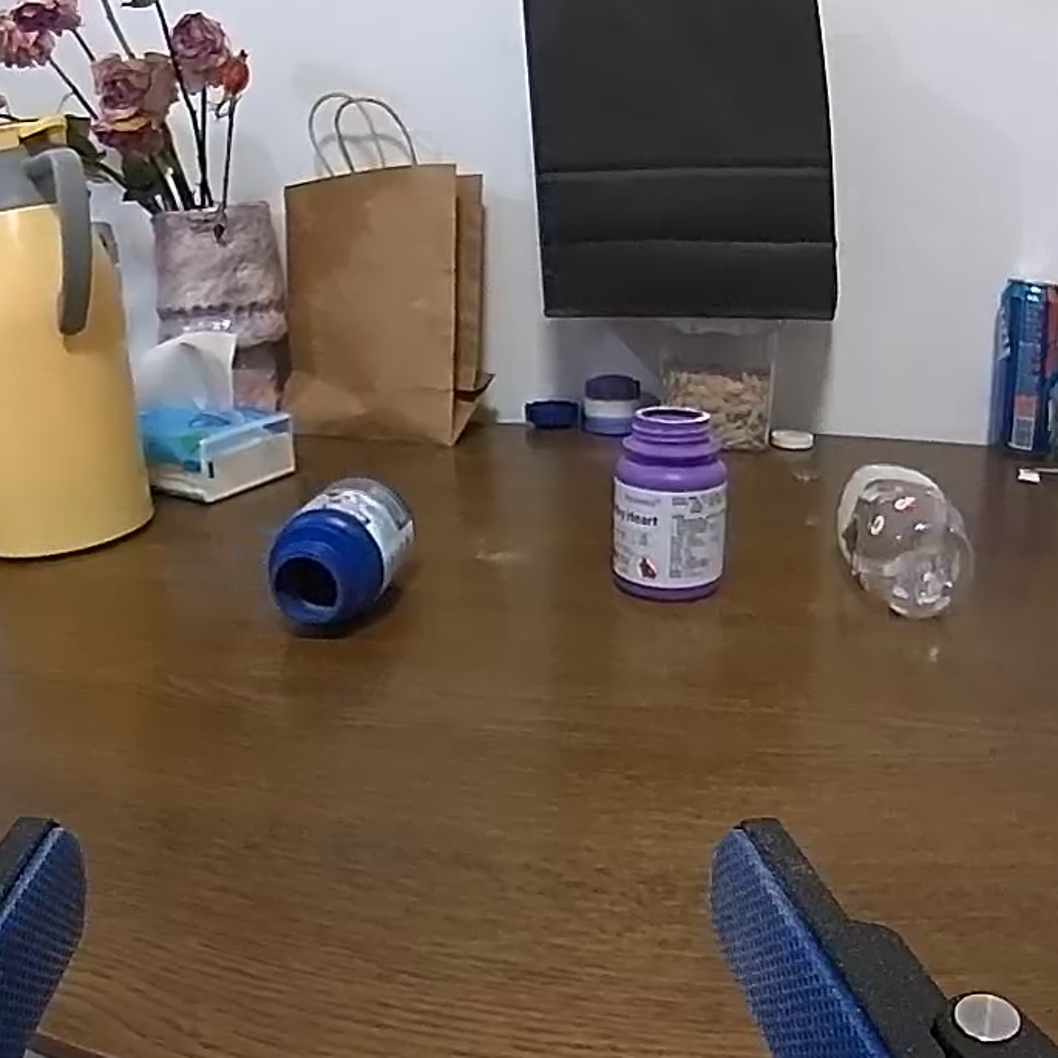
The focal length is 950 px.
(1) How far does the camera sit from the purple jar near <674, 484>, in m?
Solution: 0.484m
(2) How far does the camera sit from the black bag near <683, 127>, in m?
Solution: 0.683m
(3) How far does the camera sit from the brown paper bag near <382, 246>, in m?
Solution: 0.859m
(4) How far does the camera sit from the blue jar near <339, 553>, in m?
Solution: 0.485m
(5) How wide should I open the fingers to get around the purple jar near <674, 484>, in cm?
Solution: 6.2cm
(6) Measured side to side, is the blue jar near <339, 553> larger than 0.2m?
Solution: no
